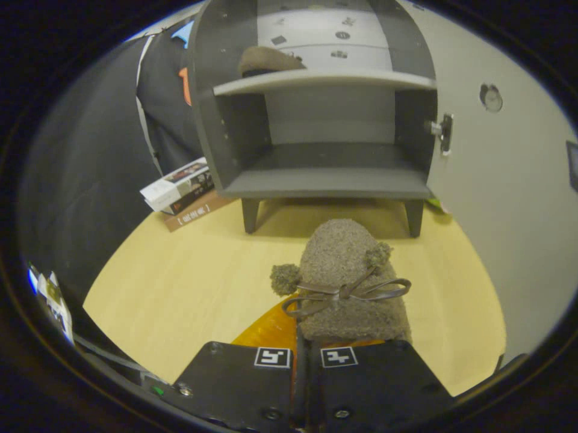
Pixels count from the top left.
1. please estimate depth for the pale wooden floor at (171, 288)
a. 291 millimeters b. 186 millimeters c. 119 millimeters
a
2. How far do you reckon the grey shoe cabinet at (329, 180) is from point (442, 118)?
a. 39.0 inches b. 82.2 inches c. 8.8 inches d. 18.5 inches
c
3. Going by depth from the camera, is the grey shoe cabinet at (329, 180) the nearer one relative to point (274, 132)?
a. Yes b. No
a
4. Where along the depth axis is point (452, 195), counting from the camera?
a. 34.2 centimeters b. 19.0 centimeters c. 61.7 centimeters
b
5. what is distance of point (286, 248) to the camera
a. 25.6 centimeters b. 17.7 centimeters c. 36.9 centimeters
c
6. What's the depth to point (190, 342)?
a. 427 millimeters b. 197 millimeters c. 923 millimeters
b
